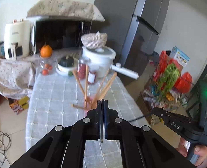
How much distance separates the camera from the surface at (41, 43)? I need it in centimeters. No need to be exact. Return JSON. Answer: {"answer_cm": 45}
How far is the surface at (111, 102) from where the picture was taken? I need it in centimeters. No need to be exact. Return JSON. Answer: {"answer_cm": 49}
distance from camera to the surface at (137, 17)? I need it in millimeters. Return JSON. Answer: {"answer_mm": 502}
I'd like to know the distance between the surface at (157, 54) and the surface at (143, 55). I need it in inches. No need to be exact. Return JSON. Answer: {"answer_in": 71}
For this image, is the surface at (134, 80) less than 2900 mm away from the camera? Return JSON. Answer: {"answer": true}
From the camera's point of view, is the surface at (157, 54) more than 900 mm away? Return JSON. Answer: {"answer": true}
